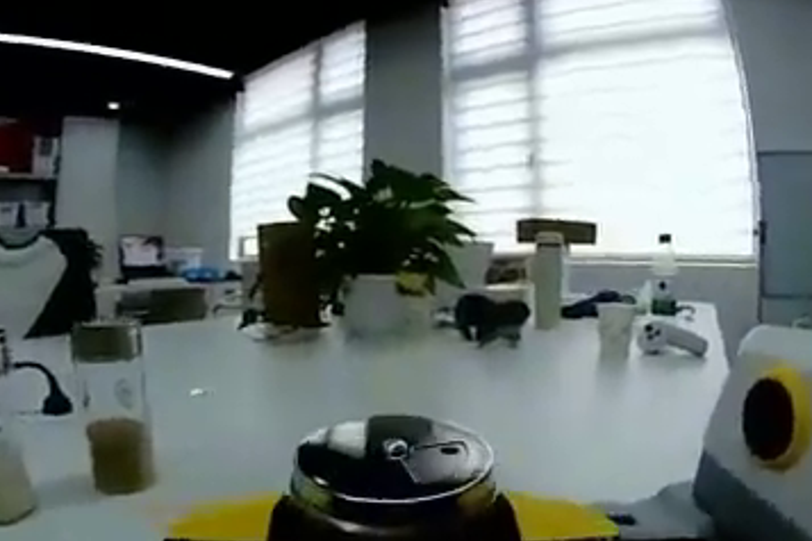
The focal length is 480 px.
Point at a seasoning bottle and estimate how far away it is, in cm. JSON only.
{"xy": [105, 348], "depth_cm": 27.4}
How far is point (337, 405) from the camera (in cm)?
52.4
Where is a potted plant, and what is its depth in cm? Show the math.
Position in the image: (385, 232)
Edges: (316, 266), (456, 219)
Span in the image = √((456 − 316)² + (266 − 219)²) = 148 px
True span ≈ 29.9 cm
Distance from the camera = focal length × true span ÷ span in the image = 480 × 29.9 ÷ 148 = 97.0 cm
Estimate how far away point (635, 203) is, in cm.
209.3
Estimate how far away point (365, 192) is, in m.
0.95
